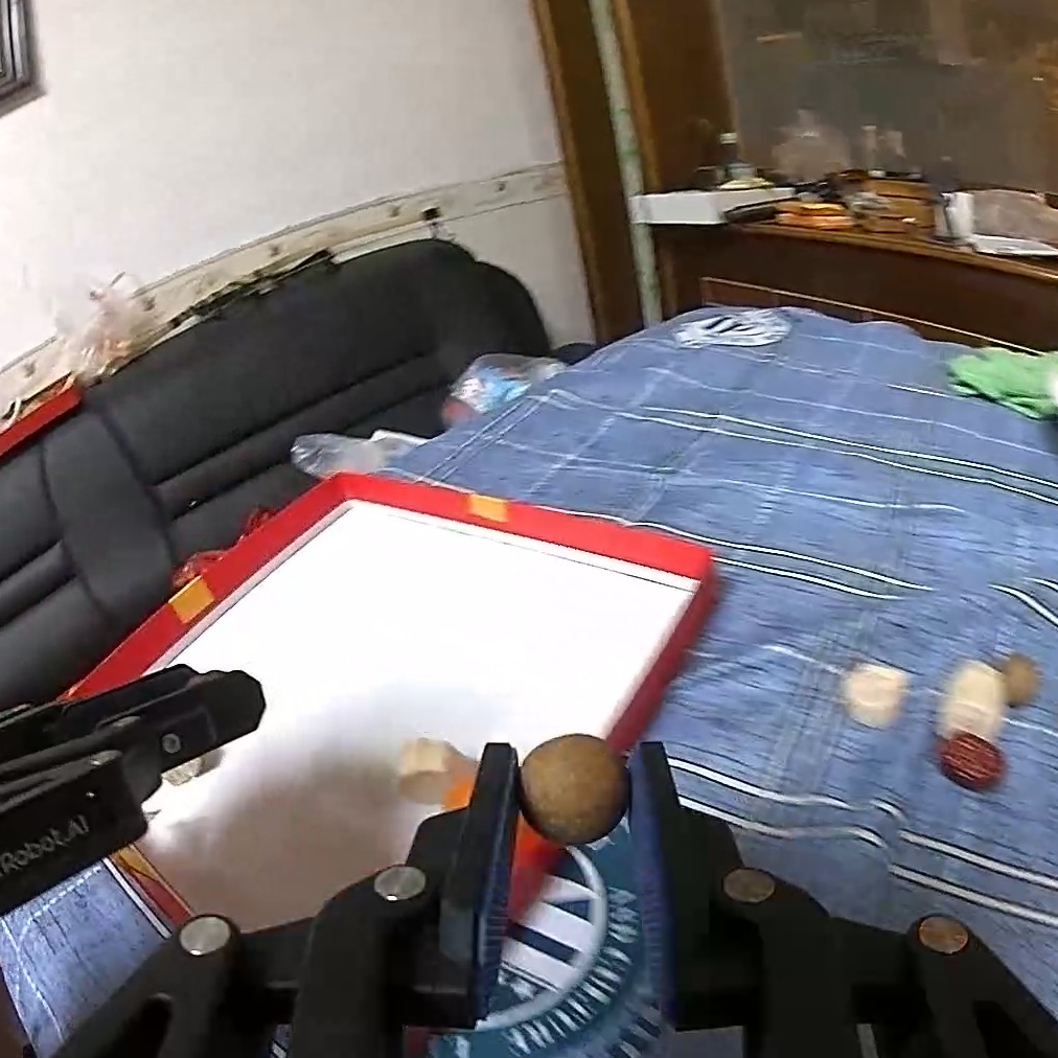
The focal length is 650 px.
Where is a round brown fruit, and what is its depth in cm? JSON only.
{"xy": [572, 779], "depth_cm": 10.4}
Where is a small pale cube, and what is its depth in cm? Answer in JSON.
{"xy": [874, 689], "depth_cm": 22.0}
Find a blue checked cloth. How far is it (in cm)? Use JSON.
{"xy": [972, 533], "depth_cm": 28.7}
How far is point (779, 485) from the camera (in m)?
0.359
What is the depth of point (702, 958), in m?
0.067
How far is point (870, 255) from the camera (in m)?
0.708
